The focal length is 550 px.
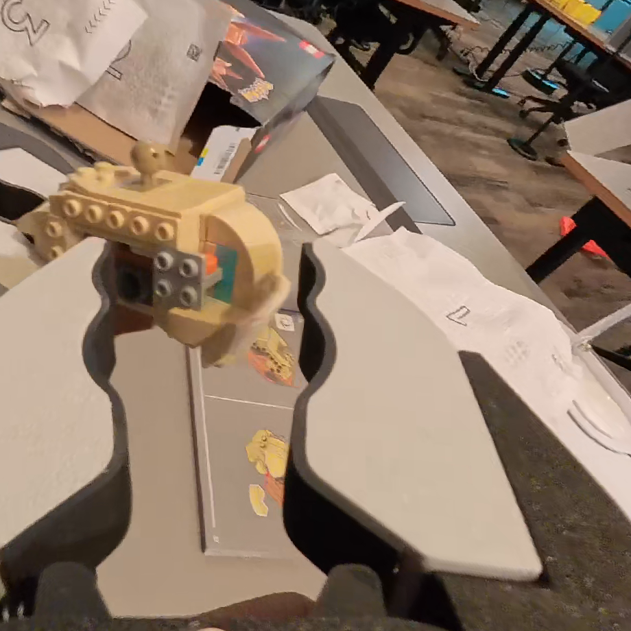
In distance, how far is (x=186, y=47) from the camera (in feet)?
1.412

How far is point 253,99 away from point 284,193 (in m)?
0.102

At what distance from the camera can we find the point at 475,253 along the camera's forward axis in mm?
699

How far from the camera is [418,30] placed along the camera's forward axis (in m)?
2.985

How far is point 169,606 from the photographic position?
0.264 meters

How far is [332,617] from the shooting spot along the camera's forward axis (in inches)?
2.36

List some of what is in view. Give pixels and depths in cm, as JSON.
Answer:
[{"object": "instruction booklet", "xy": [246, 481], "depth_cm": 32.8}, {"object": "dark printed box", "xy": [271, 68], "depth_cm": 56.4}, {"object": "tan brick model", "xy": [157, 239], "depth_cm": 14.6}]

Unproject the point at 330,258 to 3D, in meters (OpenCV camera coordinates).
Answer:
(0.002, -0.013, 0.120)

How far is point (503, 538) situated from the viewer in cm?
7.2

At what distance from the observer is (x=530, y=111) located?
16.696 feet

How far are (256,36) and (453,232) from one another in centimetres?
32.7

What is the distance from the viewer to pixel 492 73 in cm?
490.7

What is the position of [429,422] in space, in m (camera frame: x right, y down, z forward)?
(0.015, 0.015, 0.085)
